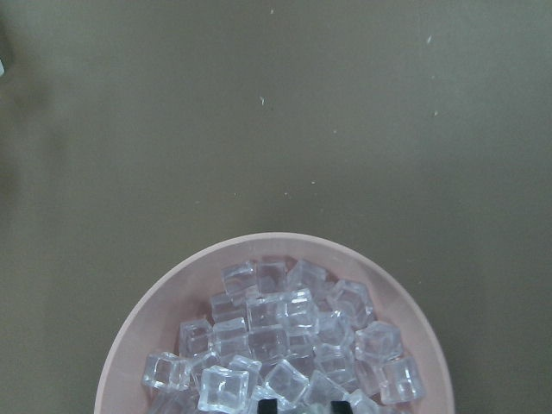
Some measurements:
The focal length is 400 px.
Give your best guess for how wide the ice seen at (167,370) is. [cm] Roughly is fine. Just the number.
3

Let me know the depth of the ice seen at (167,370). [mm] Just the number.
266

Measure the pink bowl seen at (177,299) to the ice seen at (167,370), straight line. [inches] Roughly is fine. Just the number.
2

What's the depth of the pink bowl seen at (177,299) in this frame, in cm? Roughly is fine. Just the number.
26

